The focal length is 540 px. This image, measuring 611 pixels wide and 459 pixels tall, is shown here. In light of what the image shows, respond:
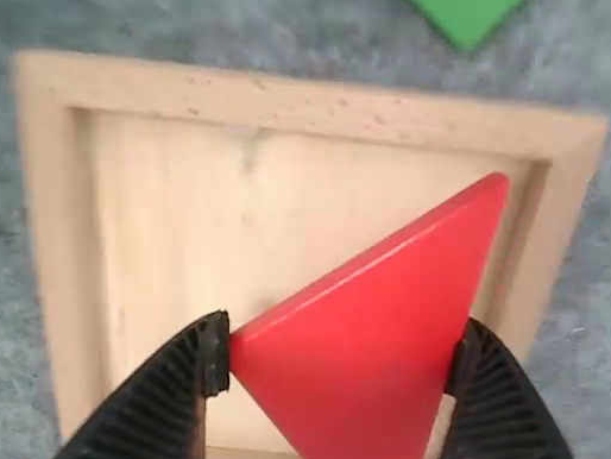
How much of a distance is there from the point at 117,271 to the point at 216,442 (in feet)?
0.217

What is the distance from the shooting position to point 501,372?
0.106 metres

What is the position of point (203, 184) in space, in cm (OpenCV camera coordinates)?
(-2.5, -1.1, 13.5)

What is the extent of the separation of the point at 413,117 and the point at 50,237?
9.2 cm

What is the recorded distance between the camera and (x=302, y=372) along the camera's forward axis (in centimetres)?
11.8

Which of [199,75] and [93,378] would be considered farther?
[93,378]

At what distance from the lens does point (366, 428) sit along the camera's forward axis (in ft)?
0.416

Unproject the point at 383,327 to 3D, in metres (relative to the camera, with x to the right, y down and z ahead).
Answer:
(0.017, 0.021, 0.116)

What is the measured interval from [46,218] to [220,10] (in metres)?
0.065

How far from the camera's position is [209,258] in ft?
0.473

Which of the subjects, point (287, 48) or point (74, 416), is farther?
point (74, 416)

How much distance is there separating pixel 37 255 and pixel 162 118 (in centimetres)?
4.9

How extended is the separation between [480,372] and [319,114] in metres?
0.065

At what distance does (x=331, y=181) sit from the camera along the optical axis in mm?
137

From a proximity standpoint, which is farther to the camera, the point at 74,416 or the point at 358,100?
the point at 74,416

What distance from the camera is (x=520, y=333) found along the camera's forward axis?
153mm

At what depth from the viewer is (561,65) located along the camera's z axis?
0.424ft

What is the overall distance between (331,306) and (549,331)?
0.271ft

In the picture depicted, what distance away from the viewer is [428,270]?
112 millimetres

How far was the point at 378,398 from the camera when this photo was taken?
0.123 metres

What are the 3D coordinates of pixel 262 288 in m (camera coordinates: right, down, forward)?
(-0.012, 0.016, 0.149)
